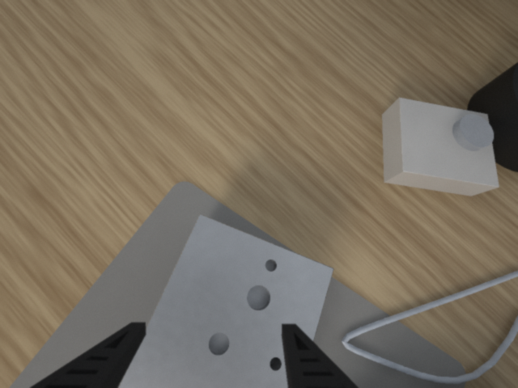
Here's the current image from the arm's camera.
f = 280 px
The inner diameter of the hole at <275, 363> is 0.007 m.
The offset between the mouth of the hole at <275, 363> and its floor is 0.013 m.
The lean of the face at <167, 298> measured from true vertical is 90°.
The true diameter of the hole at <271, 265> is 0.007 m.
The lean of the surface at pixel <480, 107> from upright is 0°.
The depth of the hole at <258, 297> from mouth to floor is 0.008 m.
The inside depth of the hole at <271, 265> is 0.009 m.
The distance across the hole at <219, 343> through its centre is 0.011 m.
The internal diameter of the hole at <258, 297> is 0.014 m.
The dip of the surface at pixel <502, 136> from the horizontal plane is 90°.
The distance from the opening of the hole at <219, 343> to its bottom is 0.005 m.
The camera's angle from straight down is 18°.
